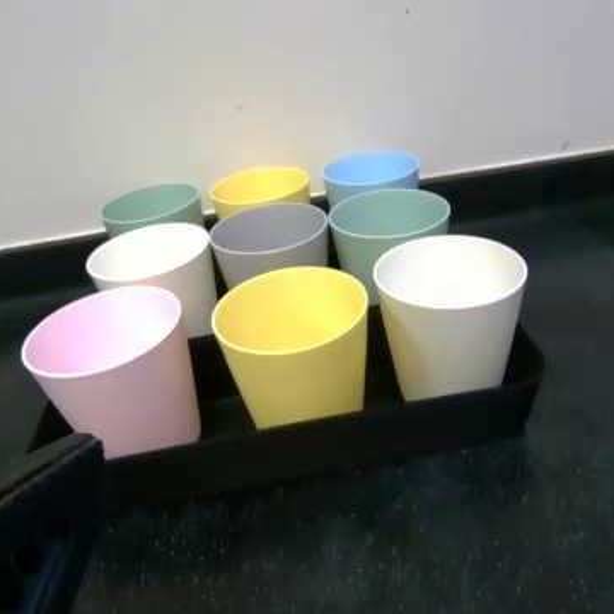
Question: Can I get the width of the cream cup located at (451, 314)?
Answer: 0.070 meters

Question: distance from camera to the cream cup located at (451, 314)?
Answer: 0.268 meters

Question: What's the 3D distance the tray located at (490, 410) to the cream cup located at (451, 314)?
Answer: 0.060 meters

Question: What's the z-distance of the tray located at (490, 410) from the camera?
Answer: 0.289 meters

